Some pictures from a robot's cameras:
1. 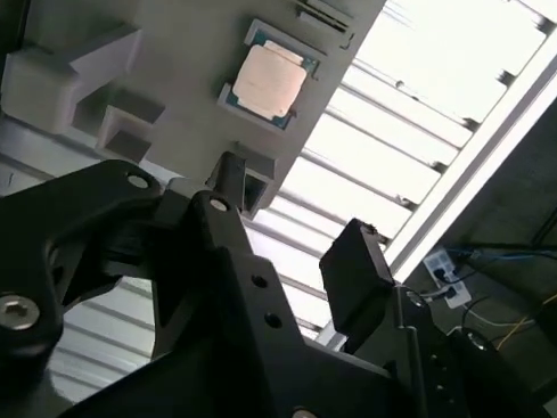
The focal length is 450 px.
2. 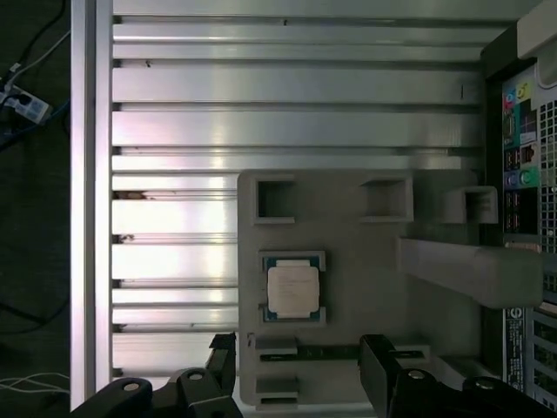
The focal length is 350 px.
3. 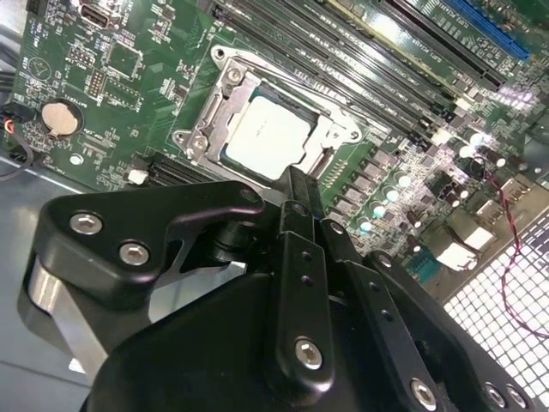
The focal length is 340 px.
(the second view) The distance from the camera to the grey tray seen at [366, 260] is 30.5 cm.
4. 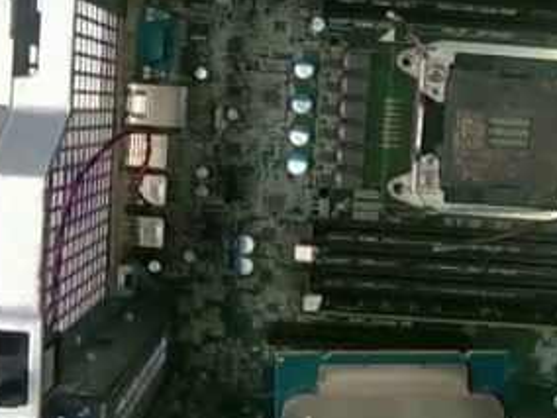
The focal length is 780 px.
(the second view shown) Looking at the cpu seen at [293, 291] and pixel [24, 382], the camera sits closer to the cpu seen at [293, 291].
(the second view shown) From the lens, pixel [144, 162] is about 30.8 cm away.
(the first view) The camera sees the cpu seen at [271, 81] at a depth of 31.9 cm.
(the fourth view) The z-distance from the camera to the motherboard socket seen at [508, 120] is 33.3 cm.
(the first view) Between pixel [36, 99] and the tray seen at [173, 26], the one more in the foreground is pixel [36, 99].
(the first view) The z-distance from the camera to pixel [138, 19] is 31.3 cm.
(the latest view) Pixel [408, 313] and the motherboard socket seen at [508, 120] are 9.6 cm apart.
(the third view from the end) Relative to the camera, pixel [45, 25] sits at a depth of 111.8 cm.
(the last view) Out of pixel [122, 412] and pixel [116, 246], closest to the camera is pixel [122, 412].
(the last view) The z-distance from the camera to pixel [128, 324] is 32.1 cm.
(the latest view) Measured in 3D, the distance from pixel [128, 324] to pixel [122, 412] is 5.4 cm.
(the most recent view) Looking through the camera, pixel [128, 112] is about 31.7 cm away.
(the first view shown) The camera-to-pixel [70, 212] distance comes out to 8.5 cm.
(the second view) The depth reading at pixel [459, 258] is 20.3 cm.
